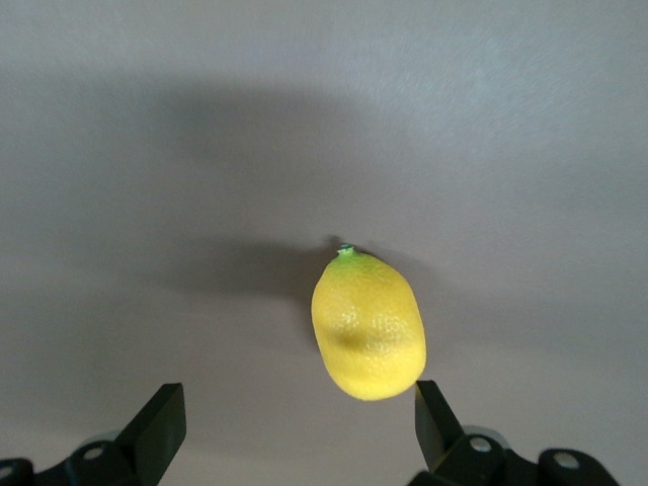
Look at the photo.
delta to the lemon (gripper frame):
32 millimeters to the right, then 16 millimeters up, then 33 millimeters forward
